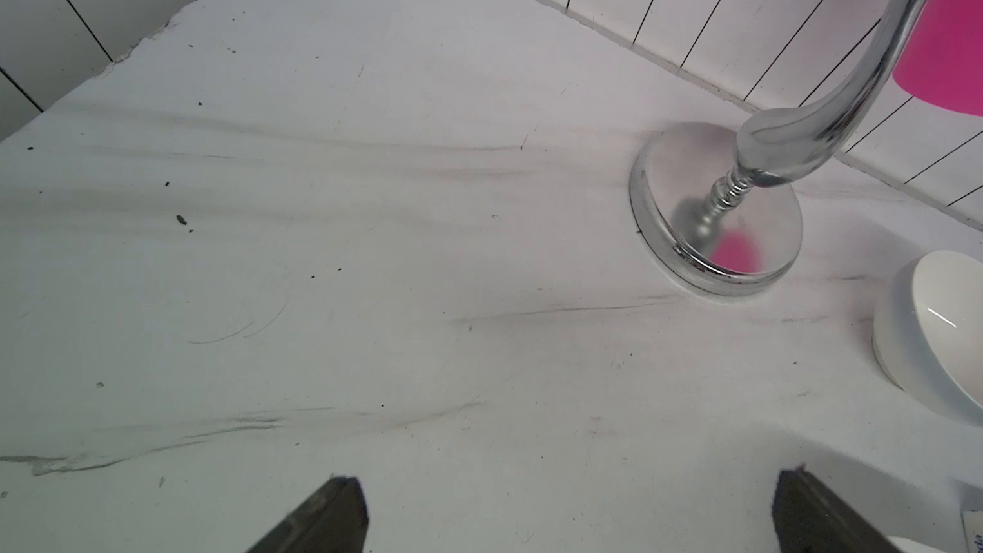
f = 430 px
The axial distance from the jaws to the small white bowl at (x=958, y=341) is 0.217 m.
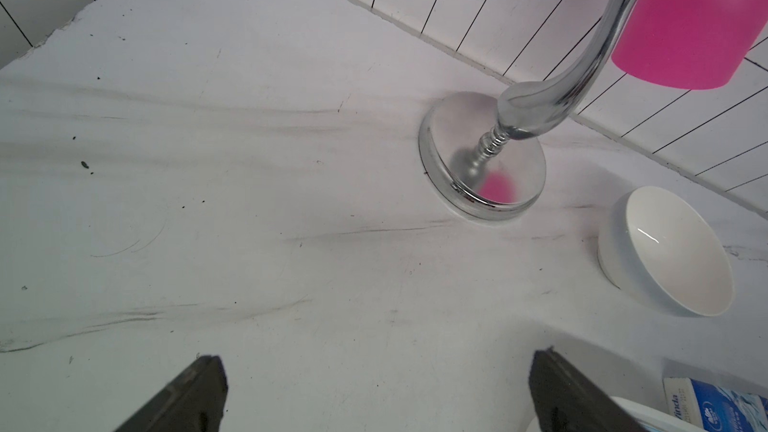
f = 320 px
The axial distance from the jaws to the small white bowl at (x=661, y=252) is 0.217 m.
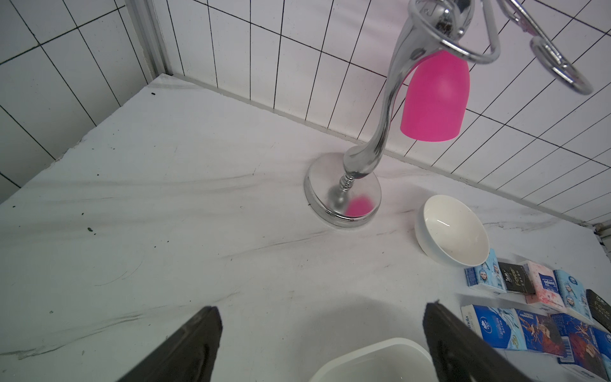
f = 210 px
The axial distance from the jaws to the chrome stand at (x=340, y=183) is 0.283 m.
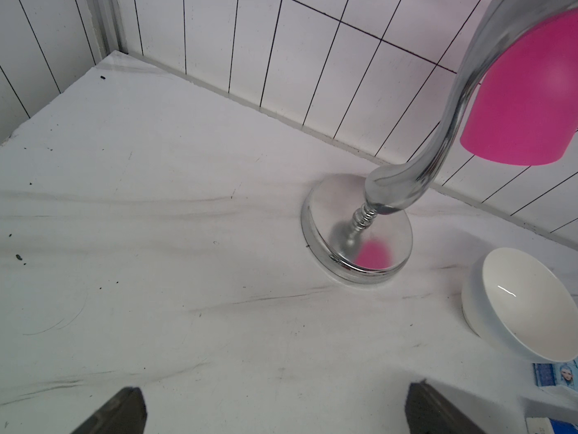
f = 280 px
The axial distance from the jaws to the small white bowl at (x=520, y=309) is 0.212 m.
